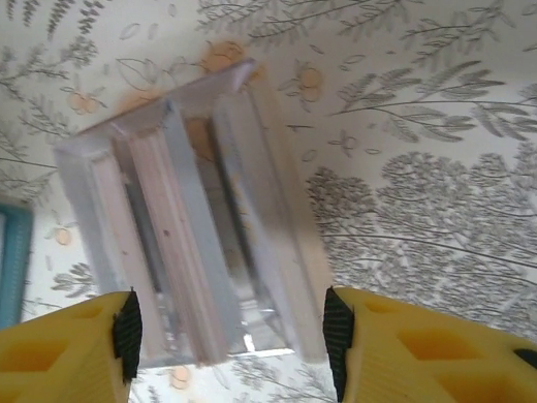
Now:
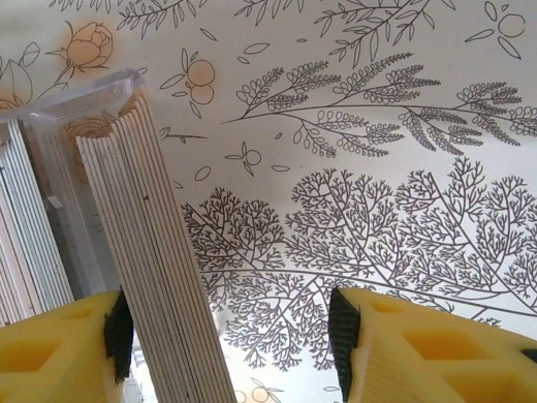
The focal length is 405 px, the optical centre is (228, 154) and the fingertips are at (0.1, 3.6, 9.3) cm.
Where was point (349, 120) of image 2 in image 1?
[429, 113]
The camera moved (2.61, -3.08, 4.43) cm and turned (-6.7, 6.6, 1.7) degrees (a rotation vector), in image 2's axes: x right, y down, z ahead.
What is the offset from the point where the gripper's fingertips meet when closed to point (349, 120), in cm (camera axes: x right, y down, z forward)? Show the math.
Match in image 1: (429, 113)
Lens distortion: small
With the camera's turn undone = (429, 113) rotated by (6.7, -6.6, -1.7) degrees = (375, 62)
Disparity in y = 62 - 120 = -58 px
Pixels from centre = 62 - 154 = -92 px
Depth = (focal length × move down - pixels from centre × move ahead) / disparity = (405 × (-3.08) - (-92) × 4.43) / (-58) = (-1247.4 - (-407.56)) / (-58) = -839.84 / (-58) = 14.5 cm
Right of the camera = (x - centre x) × depth / focal length = (349 - 228) × 14.5 / 405 = 4.3 cm
Down from the camera = (y - centre y) × depth / focal length = (120 - 154) × 14.5 / 405 = -1.2 cm
Offset = (right, down, depth) - fingertips = (4.3, -1.2, 14.5) - (0.1, 3.6, 9.3) = (4.2, -4.8, 5.2) cm
Between the fingers? no
